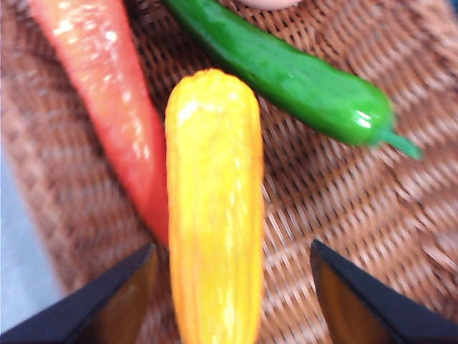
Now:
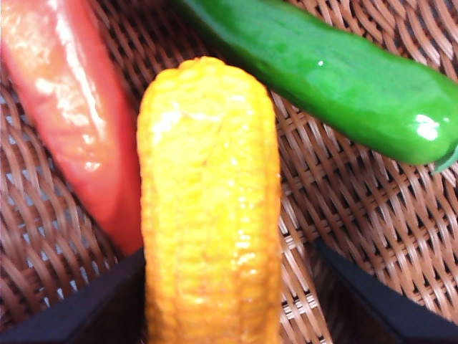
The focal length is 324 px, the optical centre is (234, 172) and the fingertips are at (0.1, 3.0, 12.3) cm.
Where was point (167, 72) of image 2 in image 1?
[186, 78]
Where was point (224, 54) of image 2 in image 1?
[223, 67]
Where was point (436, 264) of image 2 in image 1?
[372, 230]
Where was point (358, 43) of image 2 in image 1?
[316, 62]
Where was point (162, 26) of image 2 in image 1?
[178, 47]
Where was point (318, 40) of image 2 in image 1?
[289, 60]
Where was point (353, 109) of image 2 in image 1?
[312, 107]
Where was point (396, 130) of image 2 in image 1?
[341, 121]
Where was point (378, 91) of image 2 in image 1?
[328, 95]
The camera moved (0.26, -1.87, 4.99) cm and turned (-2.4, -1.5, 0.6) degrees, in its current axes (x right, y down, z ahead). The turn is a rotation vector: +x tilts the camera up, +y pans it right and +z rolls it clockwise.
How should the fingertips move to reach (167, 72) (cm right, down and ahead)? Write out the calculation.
Match in image 1: (186, 78)
Lens distortion: small
Without the rotation = (186, 78) rotated by (2.4, 1.5, -0.6) degrees = (193, 64)
Shift in x = 193 - 167 = 26 px
Pixels from centre = 193 - 234 = -41 px
Depth = (focal length · move right - pixels from centre · move ahead) / shift = (324 · 0.26 - (-41) · 4.99) / 26 = (84.24 - (-204.59)) / 26 = 288.83 / 26 = 11.1 cm
Right of the camera = (x - centre x) · depth / focal length = (167 - 234) · 11.1 / 324 = -2.3 cm
Down from the camera = (y - centre y) · depth / focal length = (72 - 172) · 11.1 / 324 = -3.4 cm
From the fingertips = (right, down, depth) - fingertips = (-2.3, -3.4, 11.1) - (0.1, 3.0, 12.3) = (-2.4, -6.4, -1.2) cm
Would the fingertips close on that exact spot? no
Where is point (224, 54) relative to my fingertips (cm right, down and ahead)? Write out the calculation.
Match in image 1: (223, 67)
Lens distortion: small
Without the rotation = (223, 67) rotated by (2.4, 1.5, -0.6) degrees = (230, 52)
Shift in x = 230 - 224 = 6 px, too small to triangulate
Depth by eye ≈ 13.2 cm
Right of the camera = (x - centre x) · depth / focal length = (224 - 234) · 13.2 / 324 = -0.4 cm
Down from the camera = (y - centre y) · depth / focal length = (54 - 172) · 13.2 / 324 = -4.8 cm
From the fingertips = (right, down, depth) - fingertips = (-0.4, -4.8, 13.2) - (0.1, 3.0, 12.3) = (-0.5, -7.8, 0.9) cm
Would the fingertips close on that exact spot? no
